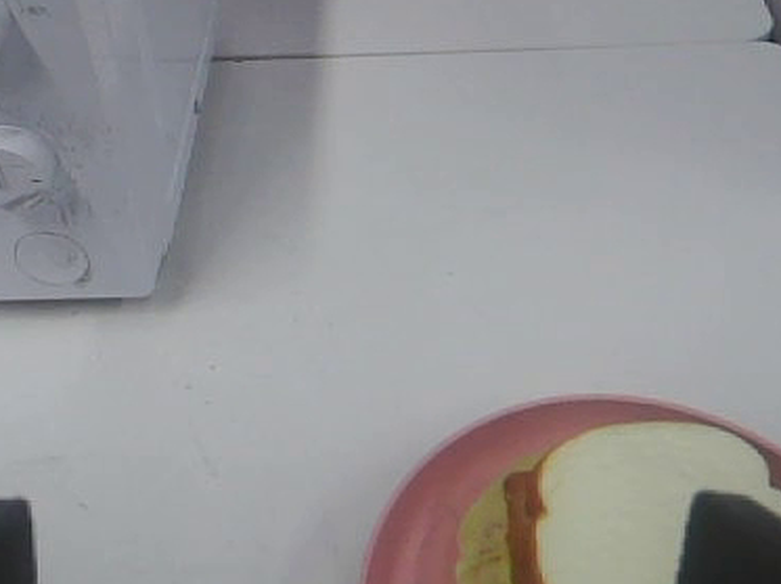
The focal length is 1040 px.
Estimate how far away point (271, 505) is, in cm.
46.6
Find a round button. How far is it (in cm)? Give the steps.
Position in the image: (51, 256)
Opposite edges: (15, 258), (88, 258)
Size in the image = 88 - 15 = 73 px
Real size ≈ 3.6 cm
Depth = focal length * real size / size in the image = 1040 * 3.6 / 73 = 51.3 cm
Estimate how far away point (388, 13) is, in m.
0.74
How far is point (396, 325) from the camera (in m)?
0.54
